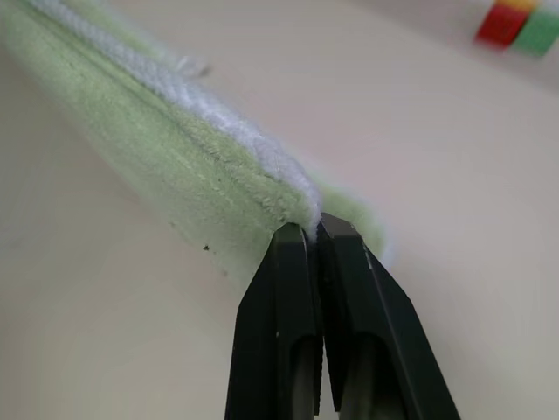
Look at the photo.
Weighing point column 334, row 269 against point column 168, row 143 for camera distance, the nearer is point column 334, row 269.
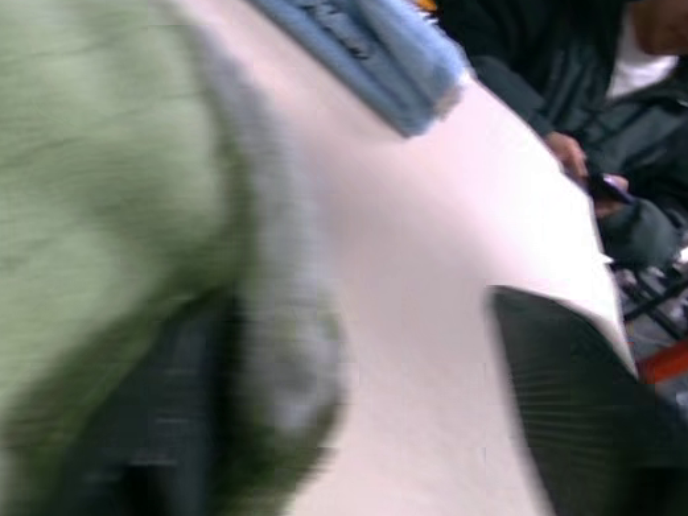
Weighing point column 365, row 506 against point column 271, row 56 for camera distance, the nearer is point column 365, row 506.
